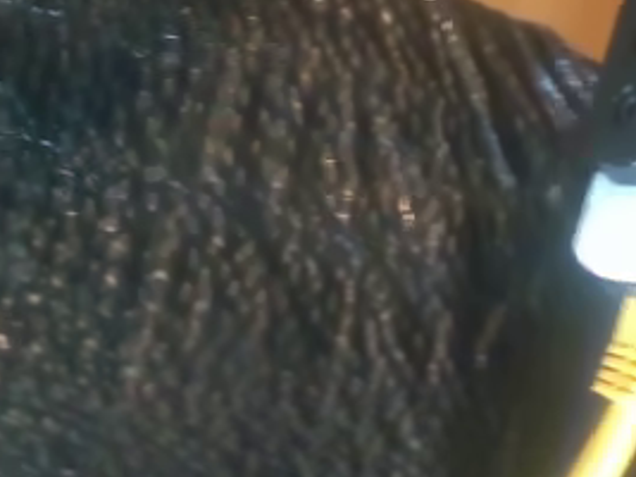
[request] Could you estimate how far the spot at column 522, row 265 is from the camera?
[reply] 63.7cm
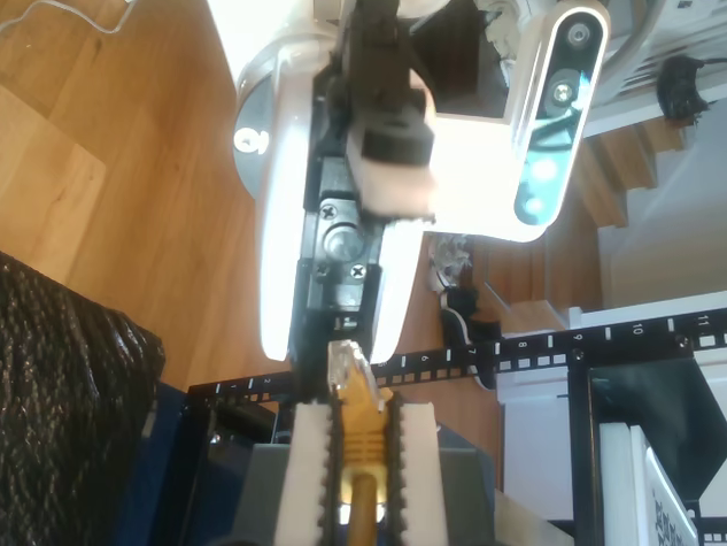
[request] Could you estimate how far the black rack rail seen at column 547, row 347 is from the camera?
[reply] 55.8cm
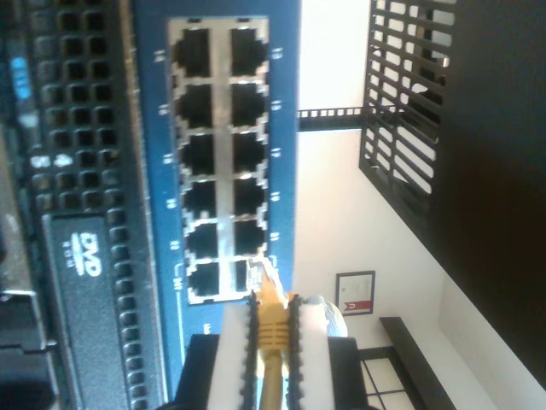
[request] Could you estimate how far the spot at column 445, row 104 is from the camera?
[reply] 39.0cm
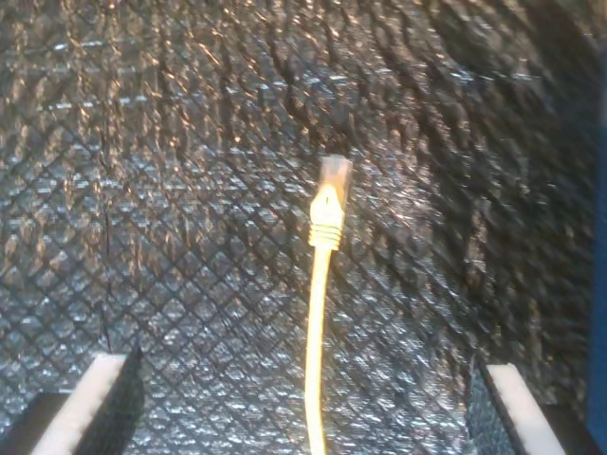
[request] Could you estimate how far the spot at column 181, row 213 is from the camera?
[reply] 23.8cm
